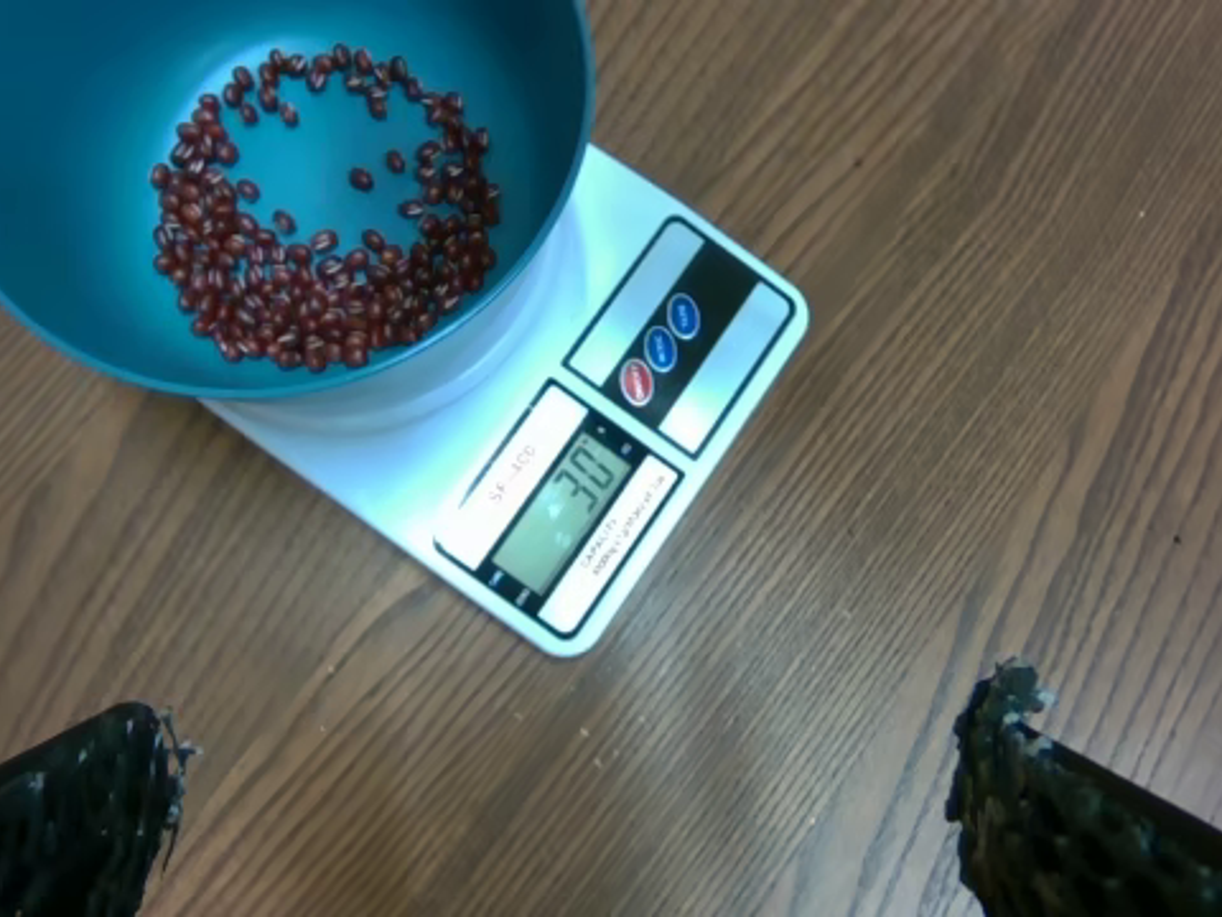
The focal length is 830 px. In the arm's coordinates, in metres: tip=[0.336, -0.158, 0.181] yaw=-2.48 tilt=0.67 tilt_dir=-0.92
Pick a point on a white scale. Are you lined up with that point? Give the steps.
White scale: pixel (528, 447)
Spot straight below the gripper: (566, 678)
Gap right in the picture ≈ -0.013 m
Gap up in the picture ≈ 0.075 m
Picture right, in the arm's axes = (cos(yaw), sin(yaw)) = (cos(-2.48), sin(-2.48)) = (-0.789, -0.614)
Picture up, in the arm's axes = (-sin(yaw), cos(yaw)) = (0.614, -0.789)
Move = gap right × picture right + gap up × picture up = -0.013 × (-0.789, -0.614) + 0.075 × (0.614, -0.789) = (0.056, -0.051) m
Goal = tip + move = (0.336, -0.158) + (0.056, -0.051) = (0.392, -0.209) m
Length of the move = √(0.056² + (-0.051)²) = 0.076 m
Lined up (within 0.02 m)? 0.076 ≥ 0.02, so no
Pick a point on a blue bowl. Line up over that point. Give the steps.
Blue bowl: pixel (64, 87)
Spot straight below the gripper: (566, 678)
Gap right in the picture ≈ -0.146 m
Gap up in the picture ≈ 0.168 m
Picture right, in the arm's axes = (cos(yaw), sin(yaw)) = (cos(-2.48), sin(-2.48)) = (-0.789, -0.614)
Picture up, in the arm's axes = (-sin(yaw), cos(yaw)) = (0.614, -0.789)
Move = gap right × picture right + gap up × picture up = -0.146 × (-0.789, -0.614) + 0.168 × (0.614, -0.789) = (0.218, -0.043) m
Goal = tip + move = (0.336, -0.158) + (0.218, -0.043) = (0.554, -0.201) m
Length of the move = √(0.218² + (-0.043)²) = 0.222 m
Lined up before the move (within 0.02 m)? 0.222 ≥ 0.02, so no
